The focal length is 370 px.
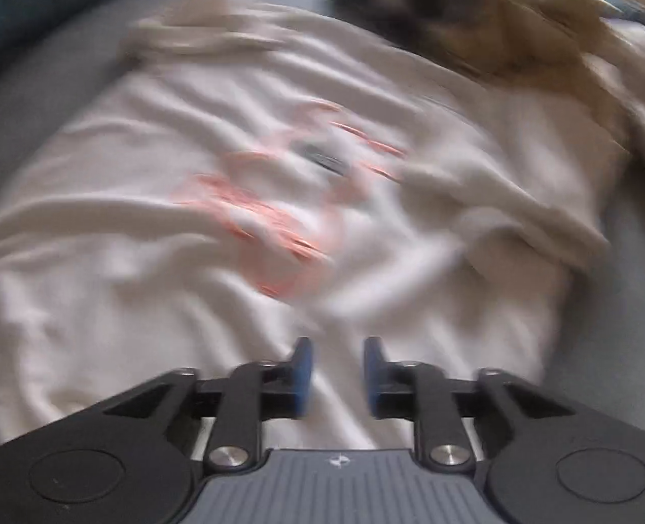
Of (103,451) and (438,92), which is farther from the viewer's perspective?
(438,92)

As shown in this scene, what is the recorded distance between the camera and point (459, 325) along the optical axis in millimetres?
236

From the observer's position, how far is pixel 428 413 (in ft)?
0.234

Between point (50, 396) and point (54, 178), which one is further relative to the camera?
point (54, 178)

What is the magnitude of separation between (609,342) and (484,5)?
340 millimetres

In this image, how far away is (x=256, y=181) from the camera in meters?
0.293

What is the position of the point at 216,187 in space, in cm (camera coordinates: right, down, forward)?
(-8.5, -5.9, 29.1)

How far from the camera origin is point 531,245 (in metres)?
0.255

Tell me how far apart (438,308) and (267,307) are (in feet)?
0.368

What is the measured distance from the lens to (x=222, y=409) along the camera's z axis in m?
0.074

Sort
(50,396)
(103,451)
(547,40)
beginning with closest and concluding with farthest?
(103,451)
(50,396)
(547,40)

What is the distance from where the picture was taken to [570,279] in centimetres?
25.2

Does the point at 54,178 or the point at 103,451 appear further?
the point at 54,178

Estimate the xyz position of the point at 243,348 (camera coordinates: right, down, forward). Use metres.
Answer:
(-0.050, 0.055, 0.233)

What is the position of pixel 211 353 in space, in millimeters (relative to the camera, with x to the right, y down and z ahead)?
(-72, 58, 231)

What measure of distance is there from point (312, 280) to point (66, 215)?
235 millimetres

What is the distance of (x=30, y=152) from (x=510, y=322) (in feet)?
1.687

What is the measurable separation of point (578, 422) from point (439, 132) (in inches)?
11.88

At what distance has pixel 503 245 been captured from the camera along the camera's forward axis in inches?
10.28

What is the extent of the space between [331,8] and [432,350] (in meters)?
0.485

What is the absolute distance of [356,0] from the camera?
395mm

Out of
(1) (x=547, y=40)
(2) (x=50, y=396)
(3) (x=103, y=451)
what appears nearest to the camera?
(3) (x=103, y=451)

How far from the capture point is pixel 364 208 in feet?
0.912
